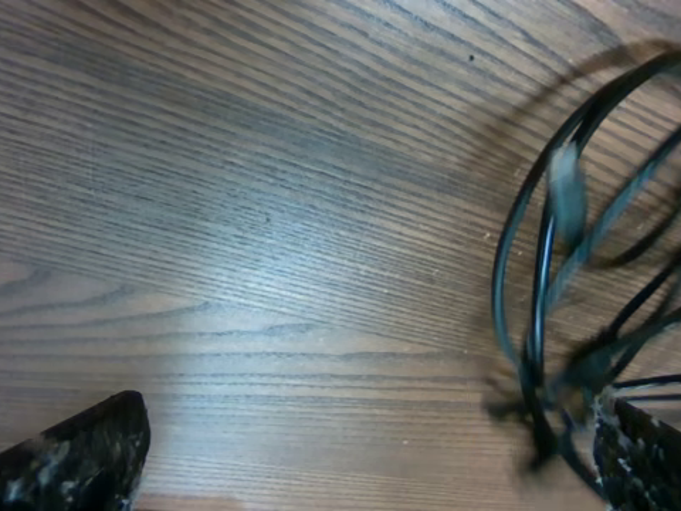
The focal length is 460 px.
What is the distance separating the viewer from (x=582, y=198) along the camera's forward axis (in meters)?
0.187

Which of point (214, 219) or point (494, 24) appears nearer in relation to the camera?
point (494, 24)

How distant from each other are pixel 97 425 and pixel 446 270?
0.154 metres

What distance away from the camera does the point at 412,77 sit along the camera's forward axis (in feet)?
0.507

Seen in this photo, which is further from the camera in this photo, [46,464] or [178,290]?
[178,290]

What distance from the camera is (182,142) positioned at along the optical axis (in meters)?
0.164

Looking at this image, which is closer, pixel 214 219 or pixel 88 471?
pixel 88 471

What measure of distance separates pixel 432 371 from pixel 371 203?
11.0 cm

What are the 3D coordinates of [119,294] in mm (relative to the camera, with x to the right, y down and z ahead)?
(-92, 16, 201)

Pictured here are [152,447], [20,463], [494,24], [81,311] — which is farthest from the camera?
[152,447]

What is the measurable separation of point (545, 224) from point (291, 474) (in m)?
0.219

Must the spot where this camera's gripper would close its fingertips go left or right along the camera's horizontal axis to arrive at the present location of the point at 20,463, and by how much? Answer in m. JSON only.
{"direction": "left", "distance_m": 0.051}

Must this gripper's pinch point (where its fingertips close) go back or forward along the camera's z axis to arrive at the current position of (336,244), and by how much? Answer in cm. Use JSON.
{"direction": "forward", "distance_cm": 9.8}

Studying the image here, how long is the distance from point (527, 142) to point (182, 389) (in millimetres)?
199

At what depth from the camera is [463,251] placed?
0.655ft

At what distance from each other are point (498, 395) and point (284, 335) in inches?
5.26

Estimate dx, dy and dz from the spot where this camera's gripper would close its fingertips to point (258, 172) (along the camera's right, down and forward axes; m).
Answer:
(-0.036, -0.064, 0.077)

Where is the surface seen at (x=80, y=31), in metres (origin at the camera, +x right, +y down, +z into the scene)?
(-0.077, -0.066, 0.142)

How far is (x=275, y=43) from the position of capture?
147 mm

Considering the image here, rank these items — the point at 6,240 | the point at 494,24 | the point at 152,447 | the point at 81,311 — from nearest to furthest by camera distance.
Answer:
the point at 494,24, the point at 6,240, the point at 81,311, the point at 152,447

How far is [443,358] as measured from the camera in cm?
24.0

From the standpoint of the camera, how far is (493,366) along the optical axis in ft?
0.810

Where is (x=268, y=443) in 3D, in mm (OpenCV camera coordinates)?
(-41, 110, 272)

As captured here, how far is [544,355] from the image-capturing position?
245 mm

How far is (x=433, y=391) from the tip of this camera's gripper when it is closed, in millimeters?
172

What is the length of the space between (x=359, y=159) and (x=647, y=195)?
12.7cm

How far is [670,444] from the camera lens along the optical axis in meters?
0.069
